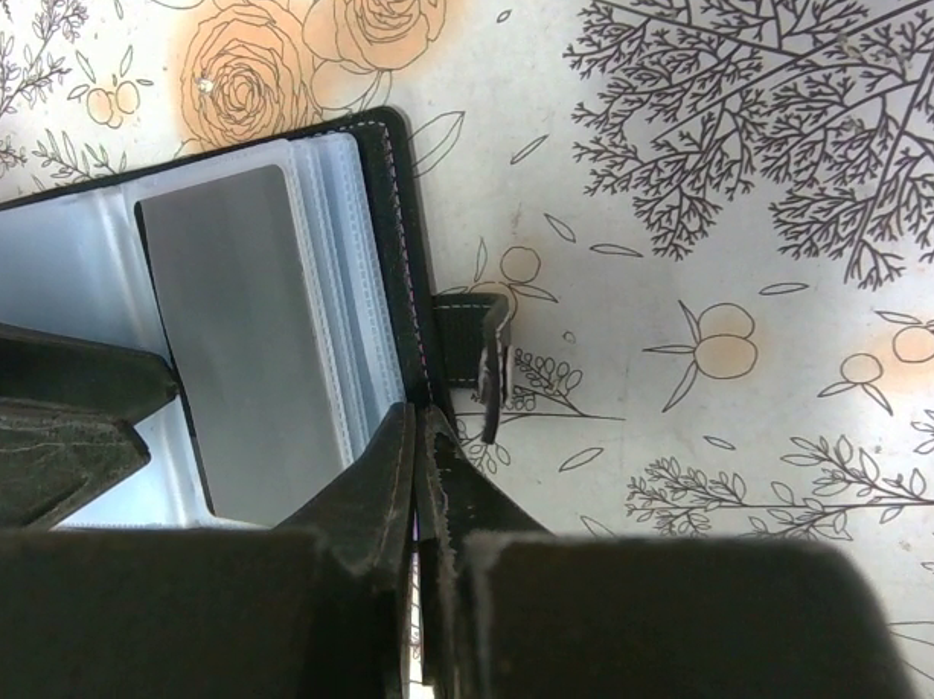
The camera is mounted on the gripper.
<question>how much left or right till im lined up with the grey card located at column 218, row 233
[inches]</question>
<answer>My estimate is 1.8 in left.</answer>
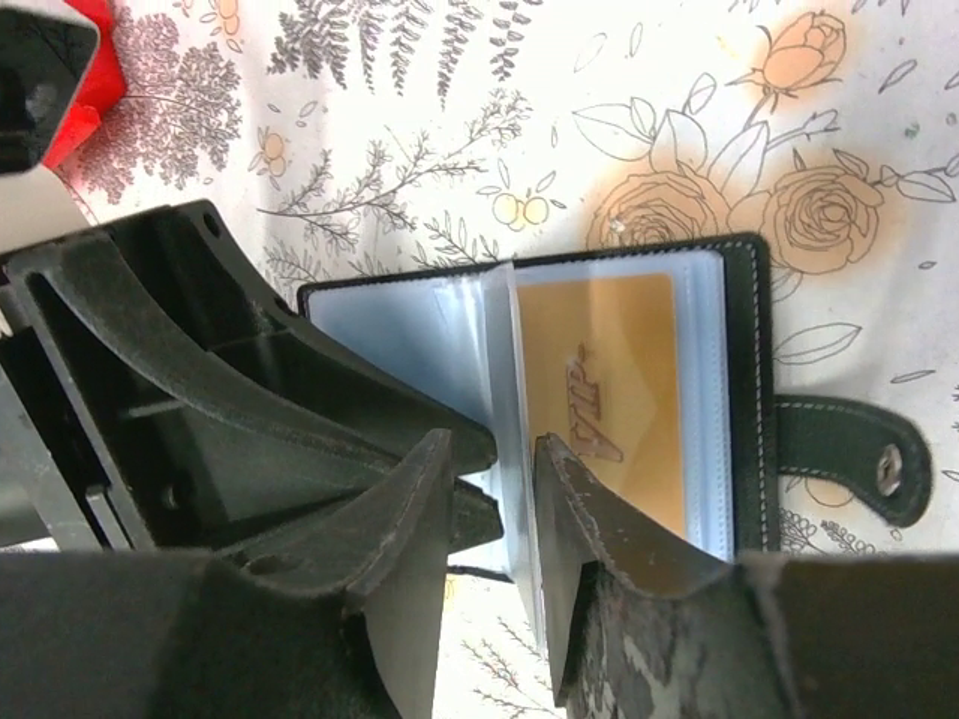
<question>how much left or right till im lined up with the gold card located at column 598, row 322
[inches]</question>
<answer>My estimate is 1.2 in right.</answer>
